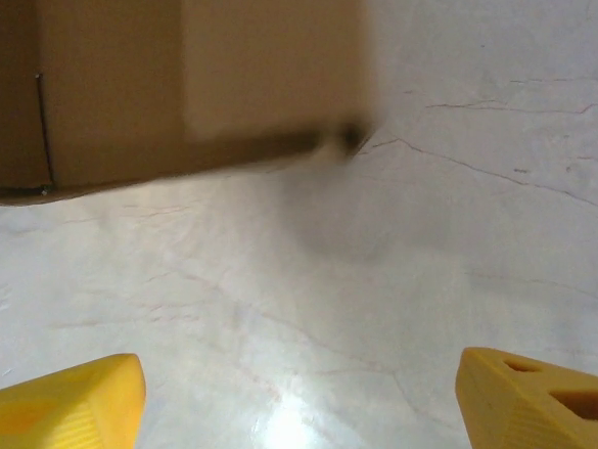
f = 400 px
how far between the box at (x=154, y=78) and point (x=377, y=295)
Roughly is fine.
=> 13 cm
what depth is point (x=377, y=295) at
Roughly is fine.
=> 15 cm
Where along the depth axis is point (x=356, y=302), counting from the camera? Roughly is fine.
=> 15 cm
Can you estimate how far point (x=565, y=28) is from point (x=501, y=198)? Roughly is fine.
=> 6 cm
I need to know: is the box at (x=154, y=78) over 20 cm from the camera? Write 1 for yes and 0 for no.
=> 0
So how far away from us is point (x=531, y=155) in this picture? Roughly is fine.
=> 14 cm
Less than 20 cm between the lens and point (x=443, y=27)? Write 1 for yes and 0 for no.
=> 1
